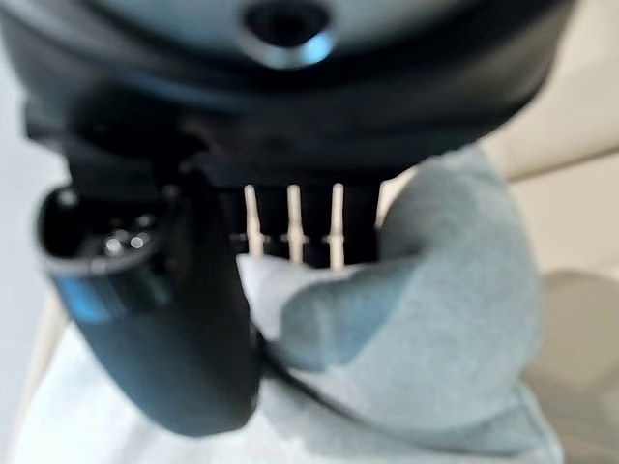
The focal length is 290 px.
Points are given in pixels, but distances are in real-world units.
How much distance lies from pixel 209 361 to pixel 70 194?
0.172 feet

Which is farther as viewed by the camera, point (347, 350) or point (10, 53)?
point (347, 350)

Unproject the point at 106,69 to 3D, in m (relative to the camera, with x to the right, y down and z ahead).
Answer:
(-0.031, -0.027, 0.045)

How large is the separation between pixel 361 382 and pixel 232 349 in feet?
0.156

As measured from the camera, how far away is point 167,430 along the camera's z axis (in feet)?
0.292

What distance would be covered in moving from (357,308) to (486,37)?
0.076 metres

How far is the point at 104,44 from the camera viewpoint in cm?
4.3

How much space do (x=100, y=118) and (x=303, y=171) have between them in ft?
0.133

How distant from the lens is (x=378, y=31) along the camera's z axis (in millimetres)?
43

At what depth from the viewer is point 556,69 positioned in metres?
0.262

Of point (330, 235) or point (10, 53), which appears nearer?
point (10, 53)

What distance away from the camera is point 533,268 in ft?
0.329

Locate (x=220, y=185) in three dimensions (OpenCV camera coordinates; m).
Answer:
(-0.025, -0.016, 0.082)

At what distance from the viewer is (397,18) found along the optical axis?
42 millimetres

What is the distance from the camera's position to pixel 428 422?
0.101 meters

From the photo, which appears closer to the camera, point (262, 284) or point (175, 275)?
point (175, 275)

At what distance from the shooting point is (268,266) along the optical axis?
0.119 metres

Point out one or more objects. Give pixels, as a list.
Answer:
- cloth (435, 318)
